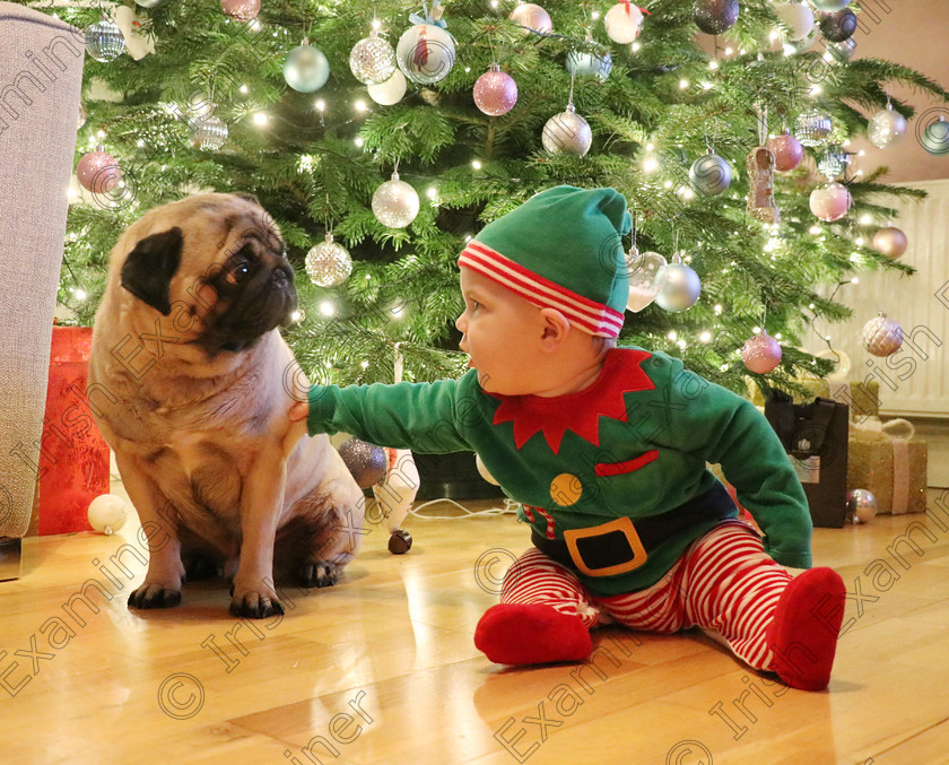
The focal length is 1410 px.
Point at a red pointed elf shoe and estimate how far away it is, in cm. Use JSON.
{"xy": [808, 628], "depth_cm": 122.9}
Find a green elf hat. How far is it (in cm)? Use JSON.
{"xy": [562, 254], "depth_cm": 135.2}
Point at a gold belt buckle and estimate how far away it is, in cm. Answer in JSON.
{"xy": [600, 532], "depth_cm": 140.7}
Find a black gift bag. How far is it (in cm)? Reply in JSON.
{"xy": [816, 451], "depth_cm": 227.5}
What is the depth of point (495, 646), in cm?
128.8
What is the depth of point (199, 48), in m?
2.074
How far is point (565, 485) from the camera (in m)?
1.391
